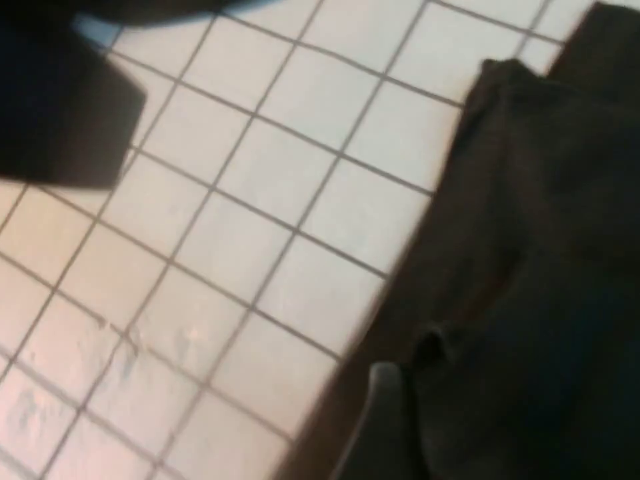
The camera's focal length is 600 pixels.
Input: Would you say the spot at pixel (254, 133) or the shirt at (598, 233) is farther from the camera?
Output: The spot at pixel (254, 133).
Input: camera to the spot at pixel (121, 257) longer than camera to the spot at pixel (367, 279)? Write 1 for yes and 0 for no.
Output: 1
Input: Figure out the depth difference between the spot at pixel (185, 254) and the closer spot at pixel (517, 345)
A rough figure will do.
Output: 6 cm.
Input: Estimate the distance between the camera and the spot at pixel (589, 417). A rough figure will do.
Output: 20 cm.
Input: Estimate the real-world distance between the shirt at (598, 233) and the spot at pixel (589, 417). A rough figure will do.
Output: 6 cm.
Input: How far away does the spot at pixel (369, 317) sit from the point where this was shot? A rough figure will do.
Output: 24 cm.
